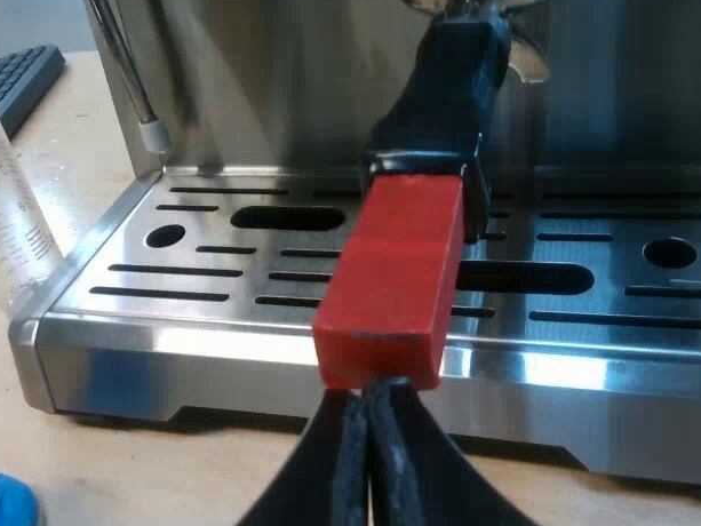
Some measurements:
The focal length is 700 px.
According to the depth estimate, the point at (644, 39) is 28.5 cm from the camera.
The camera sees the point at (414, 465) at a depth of 8.4 cm.
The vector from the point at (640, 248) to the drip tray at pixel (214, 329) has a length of 17.2 cm.
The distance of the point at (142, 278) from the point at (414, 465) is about 25.2 cm.
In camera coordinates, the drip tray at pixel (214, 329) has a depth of 28.1 cm.
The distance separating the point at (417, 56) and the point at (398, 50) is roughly 12.7 cm.
